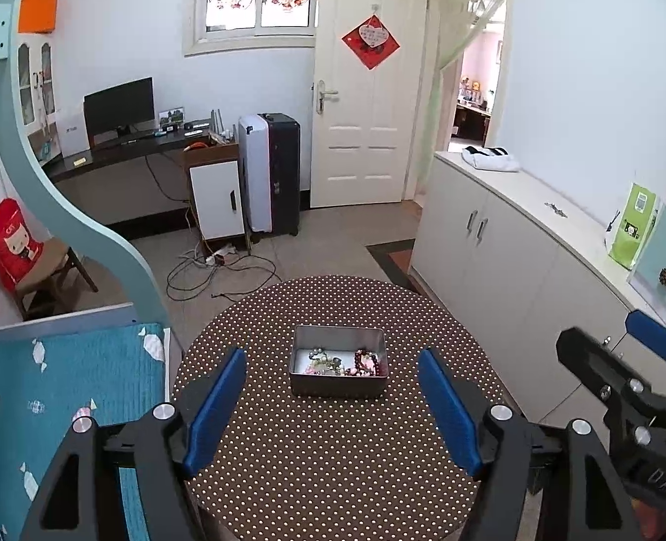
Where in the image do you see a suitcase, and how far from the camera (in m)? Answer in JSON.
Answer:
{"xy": [278, 173], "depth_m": 1.668}

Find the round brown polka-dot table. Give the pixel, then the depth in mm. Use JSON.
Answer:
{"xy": [332, 474], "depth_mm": 332}

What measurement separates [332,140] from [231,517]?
2.098m

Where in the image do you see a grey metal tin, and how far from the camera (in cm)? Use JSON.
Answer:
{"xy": [337, 386], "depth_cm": 41.4}

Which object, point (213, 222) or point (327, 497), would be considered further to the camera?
point (213, 222)

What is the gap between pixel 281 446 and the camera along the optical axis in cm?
36.0

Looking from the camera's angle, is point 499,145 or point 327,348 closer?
point 327,348

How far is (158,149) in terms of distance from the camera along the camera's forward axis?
52.12 inches

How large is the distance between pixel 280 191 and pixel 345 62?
3.143 ft

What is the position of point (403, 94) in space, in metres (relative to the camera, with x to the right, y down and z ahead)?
(0.493, -1.249, 1.930)

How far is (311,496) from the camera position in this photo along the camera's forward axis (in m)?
0.306

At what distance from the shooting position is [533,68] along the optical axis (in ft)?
3.293

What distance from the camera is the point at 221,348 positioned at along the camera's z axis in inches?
19.03

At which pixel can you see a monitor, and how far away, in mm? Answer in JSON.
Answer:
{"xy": [120, 109], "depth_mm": 1336}

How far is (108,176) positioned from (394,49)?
6.808 ft

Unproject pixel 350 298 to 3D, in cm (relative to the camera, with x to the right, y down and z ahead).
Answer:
(3.4, 5.3, 60.1)

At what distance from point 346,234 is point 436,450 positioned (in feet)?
5.994

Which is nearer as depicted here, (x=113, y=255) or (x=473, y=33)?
(x=113, y=255)

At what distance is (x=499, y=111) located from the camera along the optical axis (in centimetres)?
130.9

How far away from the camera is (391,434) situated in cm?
37.9

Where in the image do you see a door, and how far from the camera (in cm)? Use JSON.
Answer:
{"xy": [367, 104], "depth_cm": 190.9}

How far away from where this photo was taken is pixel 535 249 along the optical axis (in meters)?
0.868
